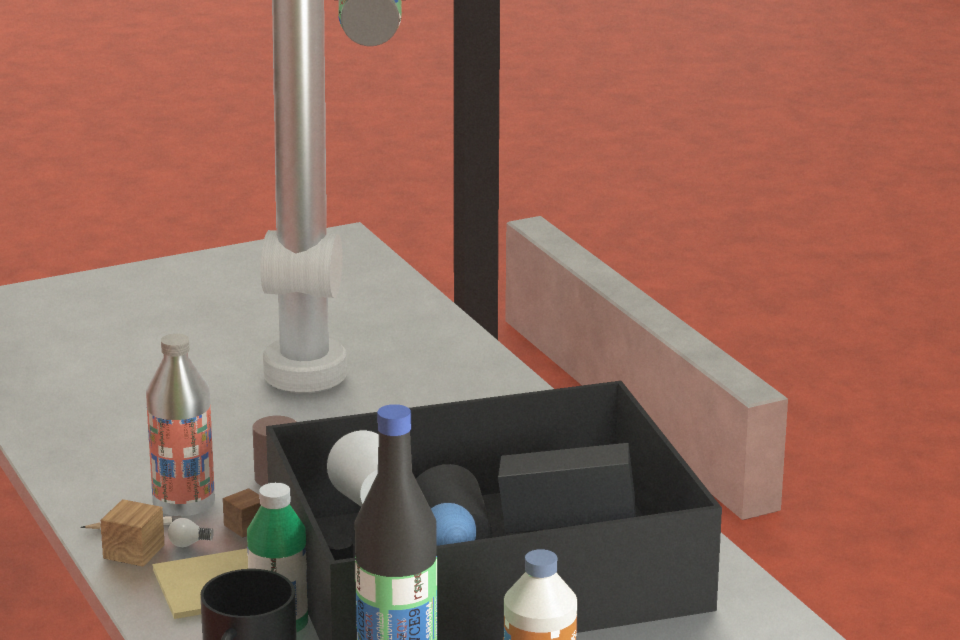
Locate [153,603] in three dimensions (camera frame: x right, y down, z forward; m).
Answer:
(-0.333, 0.289, 2.420)

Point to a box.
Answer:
[566,487]

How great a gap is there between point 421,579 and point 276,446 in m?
0.346

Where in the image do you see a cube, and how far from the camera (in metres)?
(132, 532), 2.472 metres

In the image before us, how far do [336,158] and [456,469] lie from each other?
114.50 inches

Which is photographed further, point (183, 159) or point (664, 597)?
point (183, 159)

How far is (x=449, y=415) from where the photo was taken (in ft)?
8.435

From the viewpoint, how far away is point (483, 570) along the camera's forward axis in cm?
231.0

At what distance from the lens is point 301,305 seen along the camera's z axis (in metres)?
2.830

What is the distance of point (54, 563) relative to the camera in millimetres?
3722

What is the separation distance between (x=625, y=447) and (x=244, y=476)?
47.0cm

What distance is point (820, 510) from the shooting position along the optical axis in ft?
12.745

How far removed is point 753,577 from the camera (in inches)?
97.29

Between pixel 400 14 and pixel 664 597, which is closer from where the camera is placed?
pixel 664 597

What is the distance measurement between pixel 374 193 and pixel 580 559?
113.78 inches

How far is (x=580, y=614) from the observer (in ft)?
7.756

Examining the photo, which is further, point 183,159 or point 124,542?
point 183,159

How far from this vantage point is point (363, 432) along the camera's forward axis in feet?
8.021

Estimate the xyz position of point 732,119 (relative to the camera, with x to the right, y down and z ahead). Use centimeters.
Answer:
(59.7, -47.4, 560.3)
